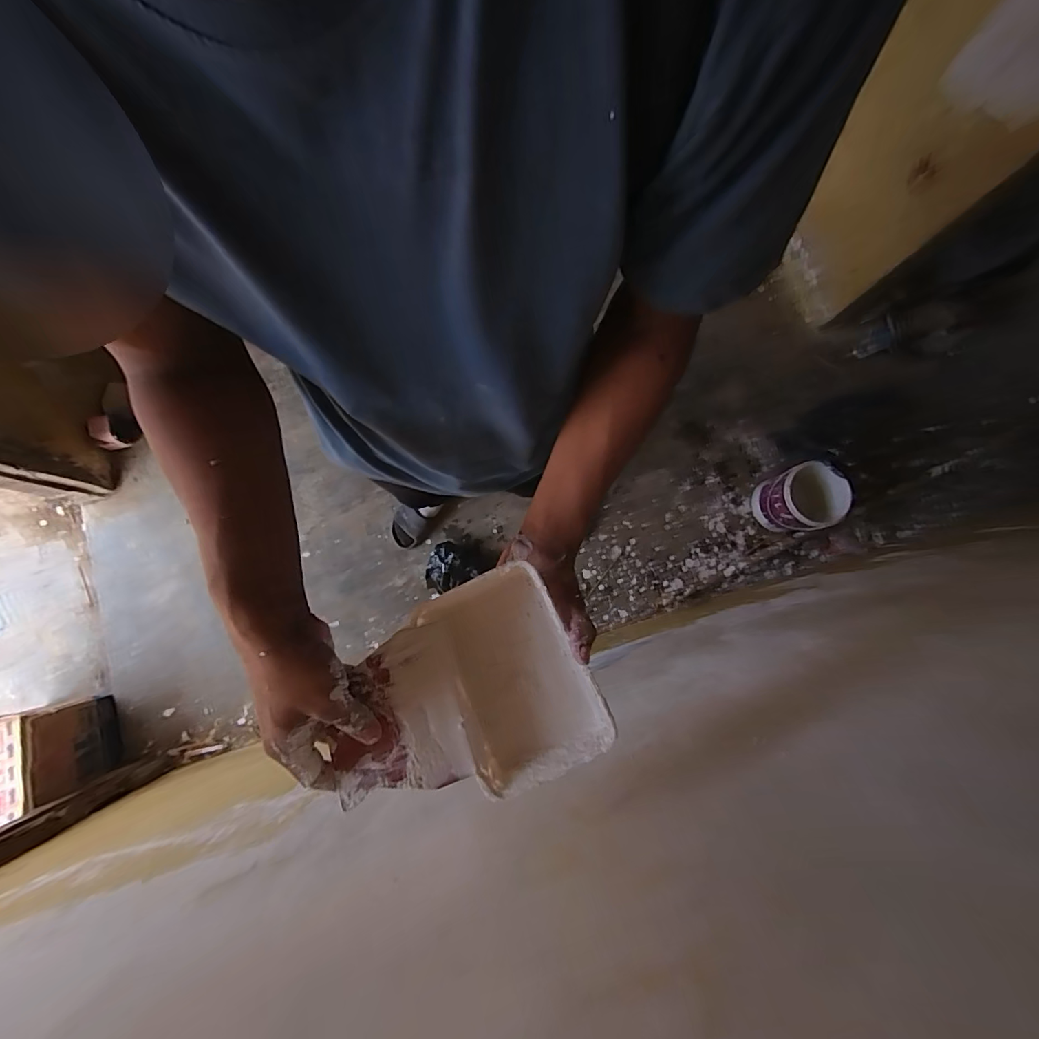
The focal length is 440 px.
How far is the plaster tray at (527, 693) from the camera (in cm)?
37.6
